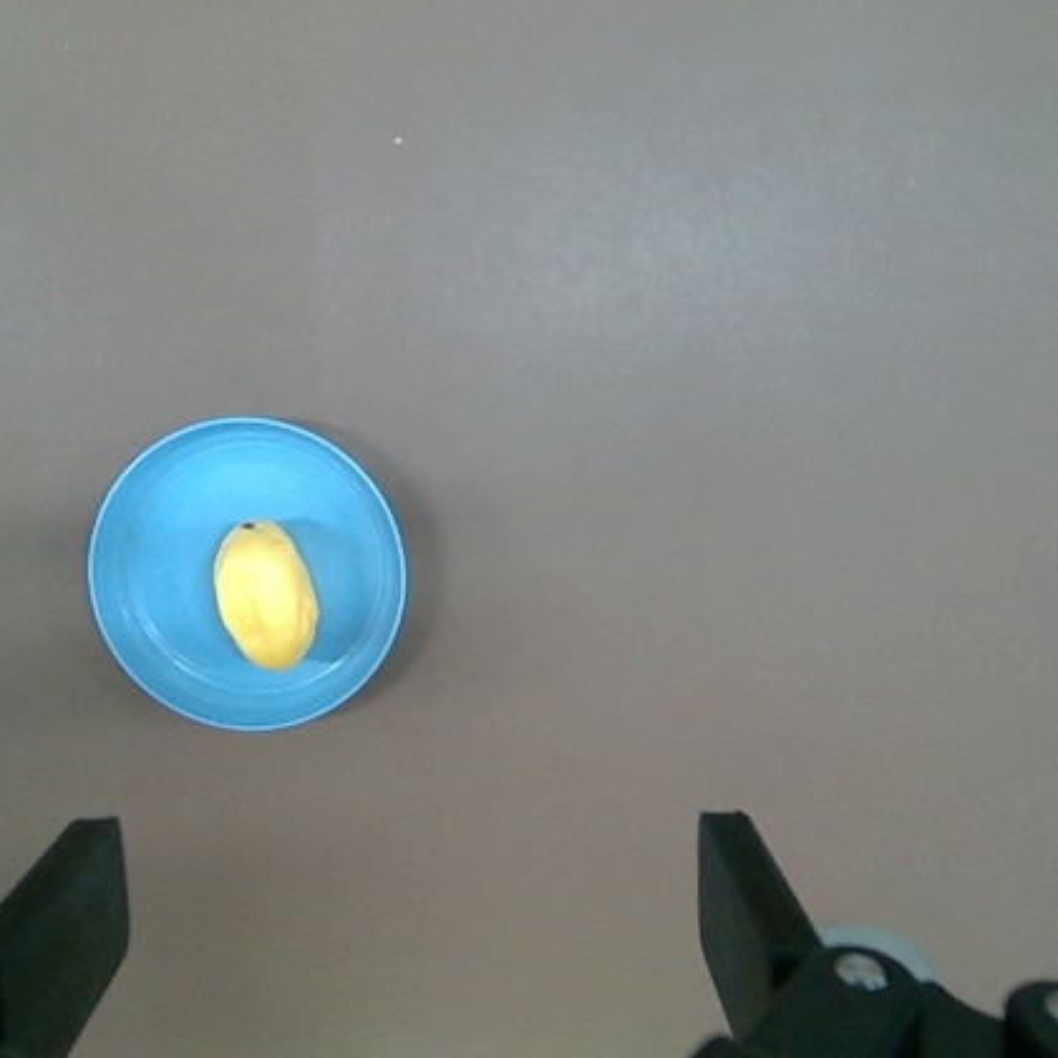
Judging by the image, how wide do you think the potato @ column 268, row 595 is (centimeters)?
About 5.6 cm
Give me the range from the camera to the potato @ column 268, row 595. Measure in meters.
About 0.557 m
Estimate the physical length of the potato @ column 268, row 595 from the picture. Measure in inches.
About 3.5 in
